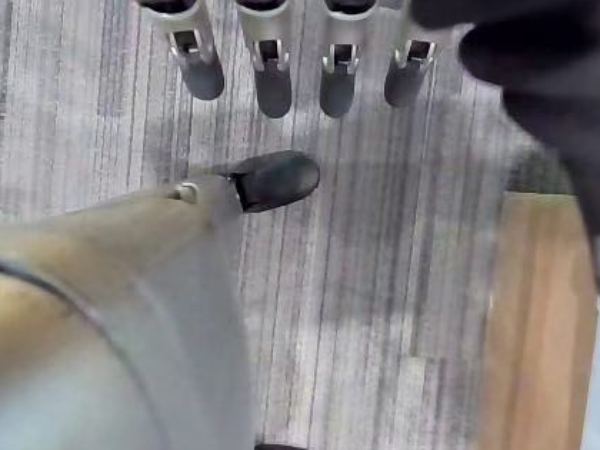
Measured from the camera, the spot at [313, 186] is 22.6 inches away.
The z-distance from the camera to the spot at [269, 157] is 22.2 inches.
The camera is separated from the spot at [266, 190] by 21.5 inches.
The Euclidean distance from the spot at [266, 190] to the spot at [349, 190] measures 4.6 inches.
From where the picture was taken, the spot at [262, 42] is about 5.8 inches away.
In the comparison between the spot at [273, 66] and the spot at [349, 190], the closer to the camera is the spot at [273, 66].
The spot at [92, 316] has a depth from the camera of 4.3 inches.
